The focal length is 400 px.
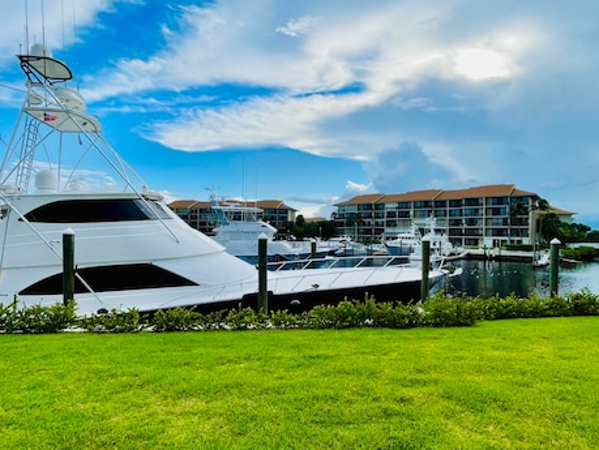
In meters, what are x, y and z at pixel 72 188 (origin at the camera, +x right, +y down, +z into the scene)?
(-6.11, -0.96, 10.89)

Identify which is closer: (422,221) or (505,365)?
(505,365)

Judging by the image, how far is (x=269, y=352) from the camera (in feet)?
17.5

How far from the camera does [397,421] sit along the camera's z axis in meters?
3.22

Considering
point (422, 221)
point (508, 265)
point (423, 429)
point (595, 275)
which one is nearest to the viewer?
point (423, 429)

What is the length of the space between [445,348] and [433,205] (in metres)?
66.7

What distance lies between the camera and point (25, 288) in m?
9.06

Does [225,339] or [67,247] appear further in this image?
[67,247]

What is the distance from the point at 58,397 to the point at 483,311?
8045 millimetres

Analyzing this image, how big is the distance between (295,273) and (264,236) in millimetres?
3725

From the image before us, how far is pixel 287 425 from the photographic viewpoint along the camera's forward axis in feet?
10.3

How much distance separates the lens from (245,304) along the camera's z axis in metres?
10.1

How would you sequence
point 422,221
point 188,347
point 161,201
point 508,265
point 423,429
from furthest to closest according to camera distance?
point 422,221 > point 508,265 > point 161,201 > point 188,347 > point 423,429

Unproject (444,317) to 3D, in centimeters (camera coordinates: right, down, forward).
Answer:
(283, 182, 762)

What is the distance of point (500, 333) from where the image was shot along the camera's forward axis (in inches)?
266

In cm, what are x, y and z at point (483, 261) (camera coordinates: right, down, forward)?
(2200, 446, 4658)

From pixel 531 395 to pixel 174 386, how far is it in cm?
353

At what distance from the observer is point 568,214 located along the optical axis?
66849mm

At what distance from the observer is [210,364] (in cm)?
484

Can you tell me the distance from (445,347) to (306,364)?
2.18 m

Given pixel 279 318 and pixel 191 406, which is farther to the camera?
pixel 279 318

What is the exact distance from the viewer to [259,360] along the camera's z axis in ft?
16.4

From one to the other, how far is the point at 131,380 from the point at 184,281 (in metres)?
5.89
